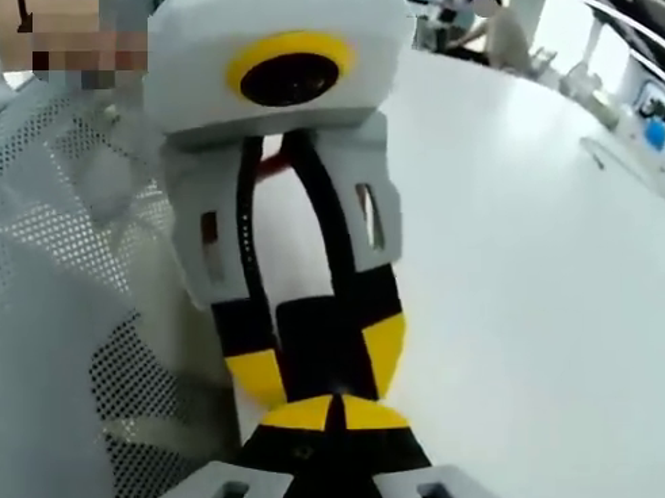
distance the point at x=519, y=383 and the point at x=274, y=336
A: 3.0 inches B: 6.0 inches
B
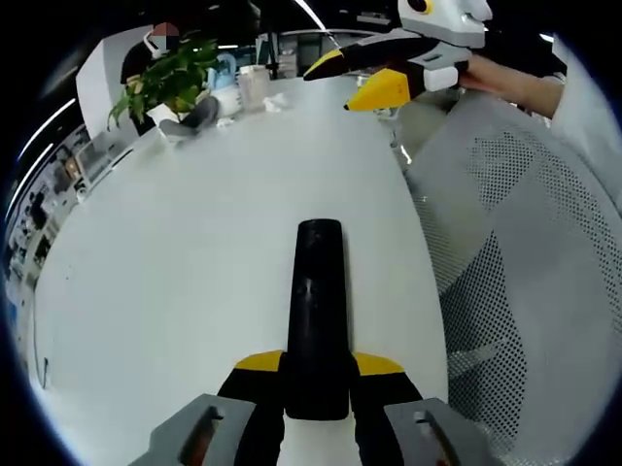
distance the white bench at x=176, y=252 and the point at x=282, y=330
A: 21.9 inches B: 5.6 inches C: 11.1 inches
B
